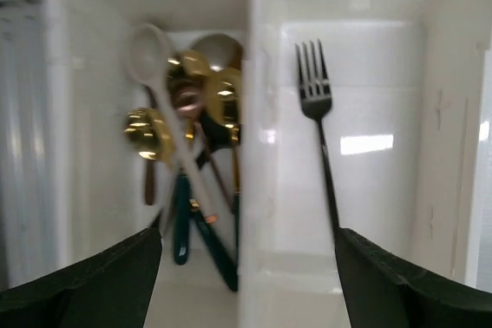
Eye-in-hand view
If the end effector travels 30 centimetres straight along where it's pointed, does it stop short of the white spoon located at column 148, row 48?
no
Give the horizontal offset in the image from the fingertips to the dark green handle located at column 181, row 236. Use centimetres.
left by 6 centimetres
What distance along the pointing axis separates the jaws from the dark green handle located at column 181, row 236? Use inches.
3 inches
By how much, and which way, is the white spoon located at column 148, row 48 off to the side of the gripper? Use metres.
left by 0.09 metres
